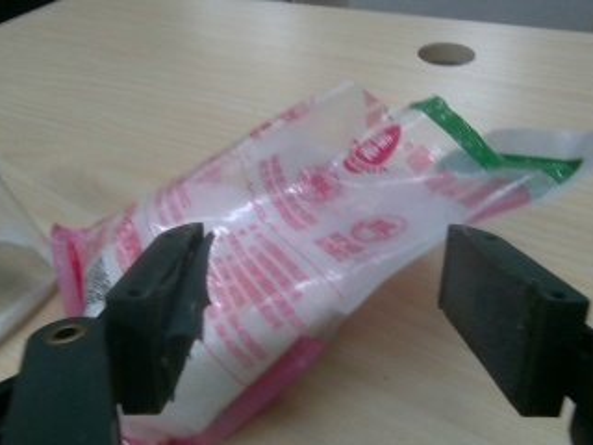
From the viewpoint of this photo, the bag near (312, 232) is 15.6 centimeters away.
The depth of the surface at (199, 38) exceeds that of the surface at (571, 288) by 36.8 centimeters.
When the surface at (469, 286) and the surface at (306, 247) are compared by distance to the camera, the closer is the surface at (469, 286).
